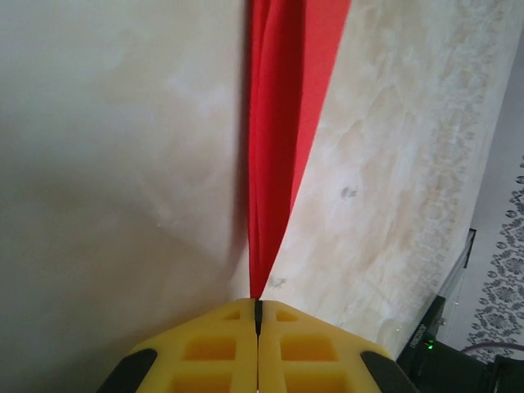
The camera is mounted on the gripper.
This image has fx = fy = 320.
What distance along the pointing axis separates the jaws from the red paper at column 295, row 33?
Approx. 1.9 centimetres.
